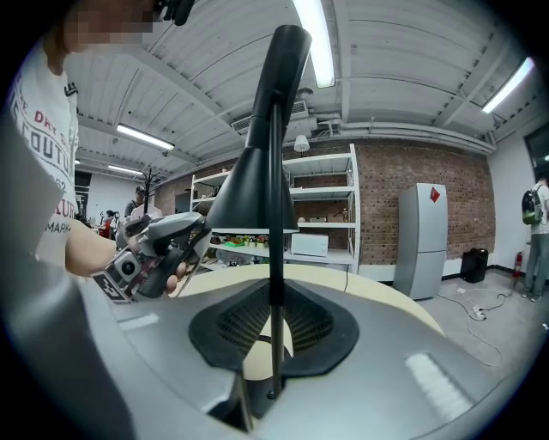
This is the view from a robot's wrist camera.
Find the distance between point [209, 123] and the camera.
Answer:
6.7 ft, roughly.
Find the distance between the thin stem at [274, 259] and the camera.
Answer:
0.3 ft, roughly.
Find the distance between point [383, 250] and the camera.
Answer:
5.6 ft, roughly.
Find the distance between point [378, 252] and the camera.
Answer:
5.8 ft, roughly.
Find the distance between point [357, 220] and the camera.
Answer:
4.3 ft, roughly.
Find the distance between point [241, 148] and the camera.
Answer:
9.9 ft, roughly.
